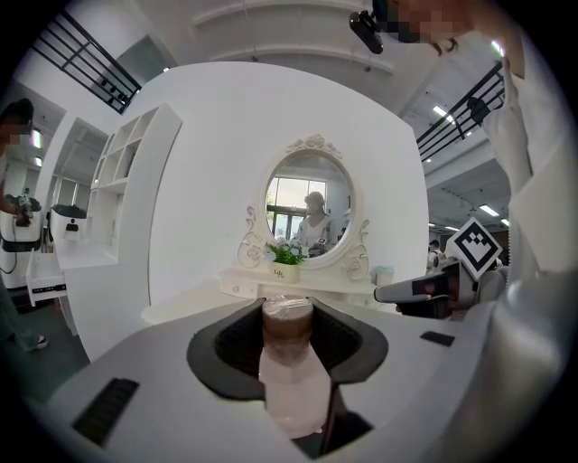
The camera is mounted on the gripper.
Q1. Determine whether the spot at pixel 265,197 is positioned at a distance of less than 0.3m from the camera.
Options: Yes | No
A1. No

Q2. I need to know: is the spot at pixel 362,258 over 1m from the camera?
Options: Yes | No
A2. No

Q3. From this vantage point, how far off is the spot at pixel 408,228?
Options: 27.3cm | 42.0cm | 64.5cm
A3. 64.5cm

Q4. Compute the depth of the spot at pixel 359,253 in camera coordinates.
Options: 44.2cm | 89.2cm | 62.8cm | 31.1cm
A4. 62.8cm

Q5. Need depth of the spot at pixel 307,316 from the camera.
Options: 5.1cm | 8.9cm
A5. 8.9cm

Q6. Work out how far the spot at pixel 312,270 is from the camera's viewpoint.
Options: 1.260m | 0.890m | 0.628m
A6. 0.628m

